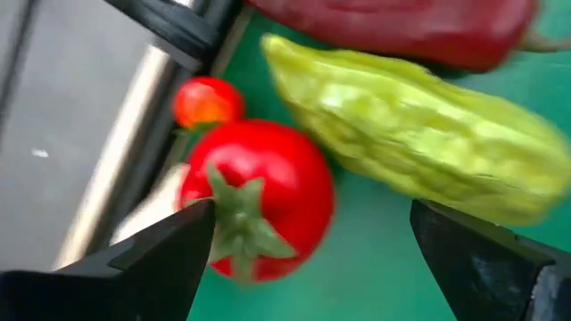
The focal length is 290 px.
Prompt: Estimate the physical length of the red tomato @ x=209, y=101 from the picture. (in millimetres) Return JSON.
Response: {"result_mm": 35}

